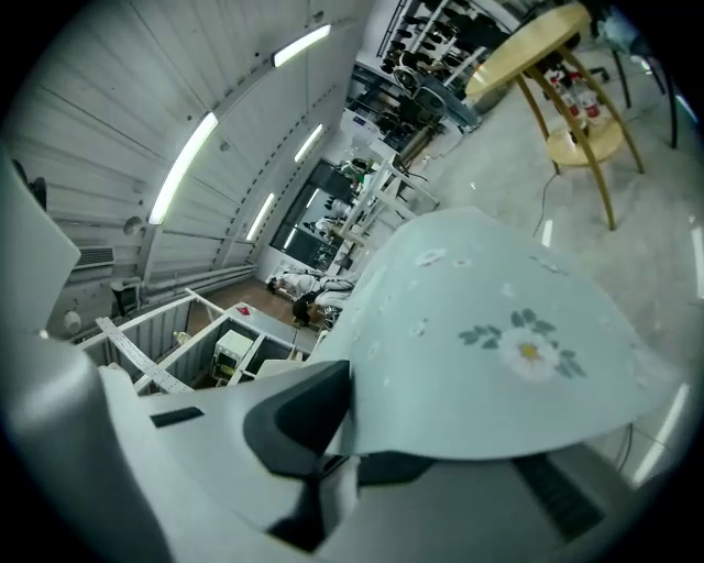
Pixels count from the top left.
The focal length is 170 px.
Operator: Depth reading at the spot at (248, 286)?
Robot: ~401cm.
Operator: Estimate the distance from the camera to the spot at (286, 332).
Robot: ~187cm.
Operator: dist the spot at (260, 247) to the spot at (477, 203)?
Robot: ~498cm.
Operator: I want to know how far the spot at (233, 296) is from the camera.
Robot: ~311cm.
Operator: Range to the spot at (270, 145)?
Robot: ~262cm.
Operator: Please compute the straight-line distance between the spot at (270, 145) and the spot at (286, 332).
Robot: ~354cm.
